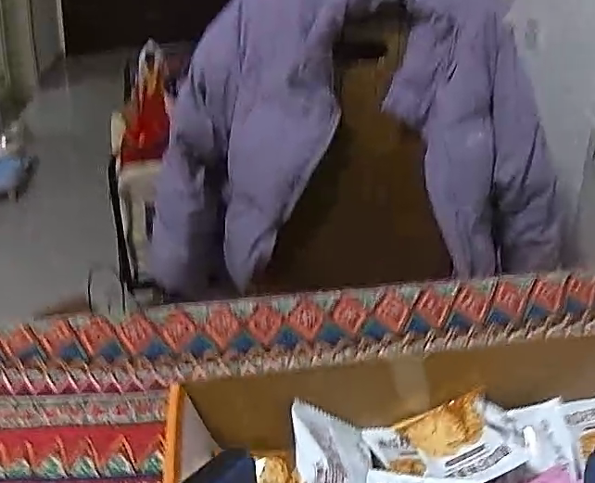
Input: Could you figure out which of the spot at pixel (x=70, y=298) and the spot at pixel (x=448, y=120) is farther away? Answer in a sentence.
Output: Of the two, the spot at pixel (x=70, y=298) and the spot at pixel (x=448, y=120), the farther is the spot at pixel (x=70, y=298).
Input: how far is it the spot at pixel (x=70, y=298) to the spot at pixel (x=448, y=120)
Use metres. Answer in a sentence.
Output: distance from the spot at pixel (x=70, y=298) to the spot at pixel (x=448, y=120) is roughly 1.323 m
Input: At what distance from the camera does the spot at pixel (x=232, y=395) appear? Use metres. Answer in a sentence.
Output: The picture puts the spot at pixel (x=232, y=395) at a depth of 0.416 m.
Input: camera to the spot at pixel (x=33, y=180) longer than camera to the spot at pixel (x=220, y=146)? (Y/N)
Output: Y
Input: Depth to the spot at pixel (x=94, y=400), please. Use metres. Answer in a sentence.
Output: From the look of it, the spot at pixel (x=94, y=400) is 0.491 m from the camera.
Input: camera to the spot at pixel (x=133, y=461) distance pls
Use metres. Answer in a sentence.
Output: The depth of the spot at pixel (x=133, y=461) is 0.438 m.
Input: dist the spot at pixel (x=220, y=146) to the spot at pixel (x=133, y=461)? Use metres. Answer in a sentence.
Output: The vector from the spot at pixel (x=220, y=146) to the spot at pixel (x=133, y=461) has a length of 0.820 m.
